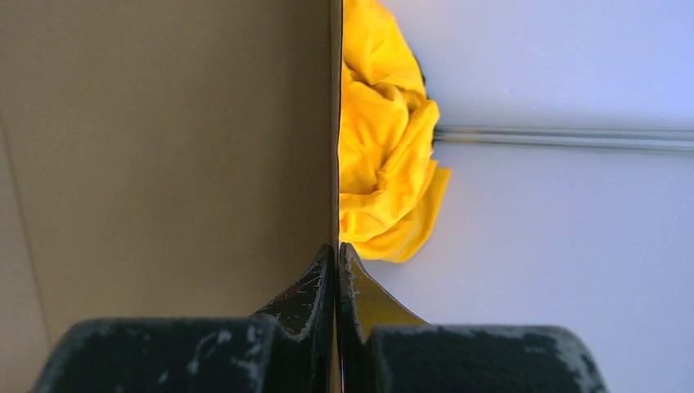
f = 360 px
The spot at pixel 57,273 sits 20 centimeters from the camera.
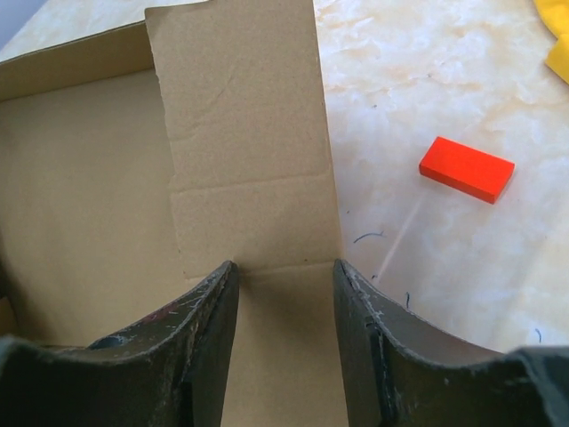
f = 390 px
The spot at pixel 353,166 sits 28 centimeters from the camera.
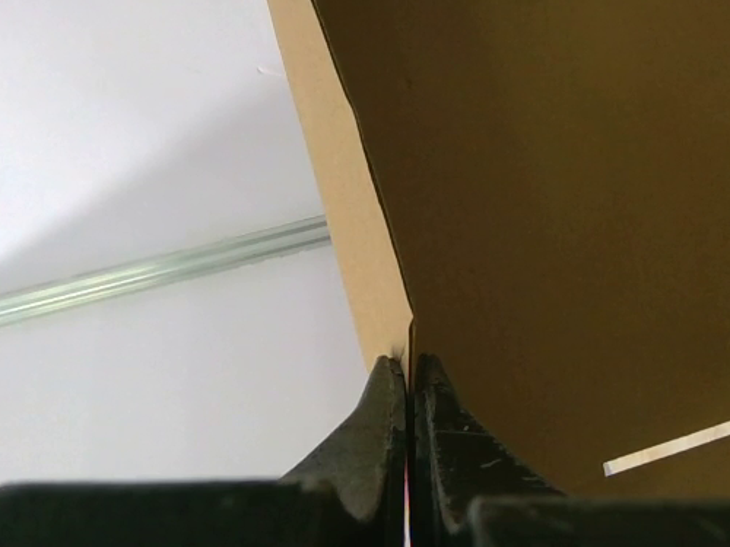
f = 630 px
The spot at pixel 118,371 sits 83 centimeters from the camera.
